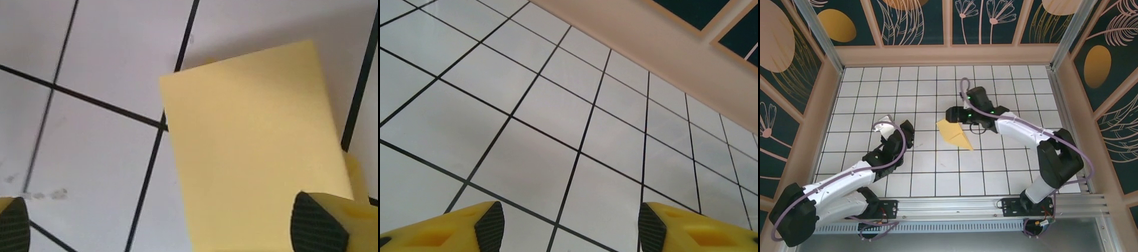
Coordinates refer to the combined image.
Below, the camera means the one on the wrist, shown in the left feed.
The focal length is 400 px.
the yellow paper near 253,145 camera range	7.5 inches
the yellow paper near 253,145 lateral offset from jaws	right 1.8 inches
